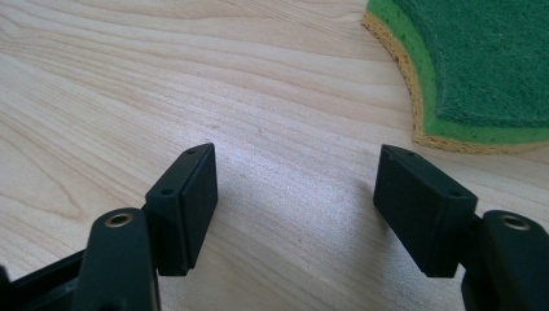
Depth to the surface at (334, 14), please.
That's 16.1 cm.
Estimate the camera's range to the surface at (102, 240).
I'd estimate 5.7 cm.
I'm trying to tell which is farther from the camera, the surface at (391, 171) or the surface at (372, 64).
The surface at (372, 64) lies farther out.
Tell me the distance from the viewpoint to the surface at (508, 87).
10.2 cm, roughly.
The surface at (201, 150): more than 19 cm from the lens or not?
nope
